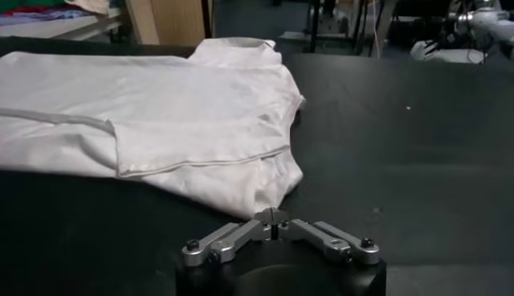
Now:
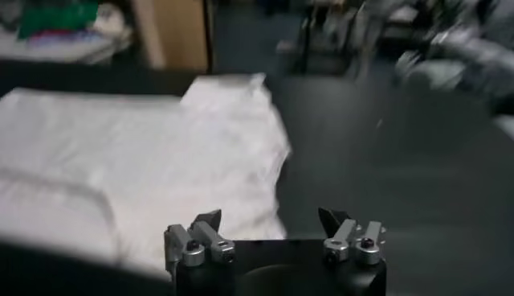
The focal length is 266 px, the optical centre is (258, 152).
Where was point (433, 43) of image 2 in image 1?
[459, 20]
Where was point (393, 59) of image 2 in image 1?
[405, 48]
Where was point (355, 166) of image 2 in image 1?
[382, 162]
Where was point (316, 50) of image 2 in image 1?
[325, 36]
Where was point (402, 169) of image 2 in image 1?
[448, 165]
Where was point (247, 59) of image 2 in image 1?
hidden
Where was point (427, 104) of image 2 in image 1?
[469, 83]
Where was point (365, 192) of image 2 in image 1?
[399, 199]
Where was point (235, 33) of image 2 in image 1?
[240, 21]
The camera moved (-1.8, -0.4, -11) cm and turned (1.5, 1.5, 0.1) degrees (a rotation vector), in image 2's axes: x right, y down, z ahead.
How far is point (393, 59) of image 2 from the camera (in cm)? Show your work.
Same point in image 1: (405, 48)
Lens distortion: small
With the camera's turn undone = (405, 48) rotated by (-1.5, -1.5, -0.1) degrees = (394, 57)
Disparity in y = 57 - 59 = -2 px, too small to triangulate
Estimated depth ~ 330.2 cm
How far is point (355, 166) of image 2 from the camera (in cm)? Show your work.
Same point in image 1: (382, 162)
Lens distortion: small
With the camera's turn undone = (382, 162) rotated by (-1.5, -1.5, -0.1) degrees = (374, 169)
Disparity in x = 374 - 355 = 19 px
Pixels from centre = 374 - 258 = 116 px
Depth = (focal length * move right - pixels from centre * move ahead) / disparity = (266 * (-1.8) - 116 * (-11)) / 19 = (-478.8 - (-1276)) / 19 = 797.2 / 19 = 42.0 cm
